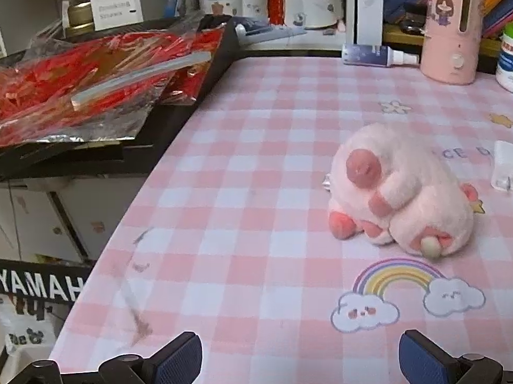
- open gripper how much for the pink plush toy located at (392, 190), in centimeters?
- 10.0 cm
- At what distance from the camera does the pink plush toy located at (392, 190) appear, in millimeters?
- 243 mm
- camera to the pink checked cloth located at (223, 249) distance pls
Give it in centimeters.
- 29.2 cm
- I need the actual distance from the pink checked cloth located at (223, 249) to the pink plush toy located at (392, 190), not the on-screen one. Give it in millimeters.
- 132 mm
